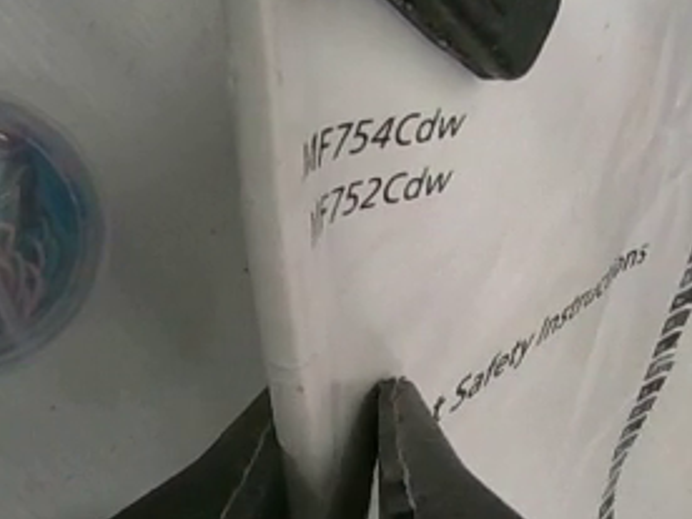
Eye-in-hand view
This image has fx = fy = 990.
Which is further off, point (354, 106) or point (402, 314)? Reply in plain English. Probably point (402, 314).
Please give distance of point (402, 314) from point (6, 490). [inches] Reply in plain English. The distance is about 5.9 inches.
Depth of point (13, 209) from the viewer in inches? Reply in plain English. 8.0 inches from the camera.
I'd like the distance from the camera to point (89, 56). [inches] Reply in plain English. About 9.9 inches.
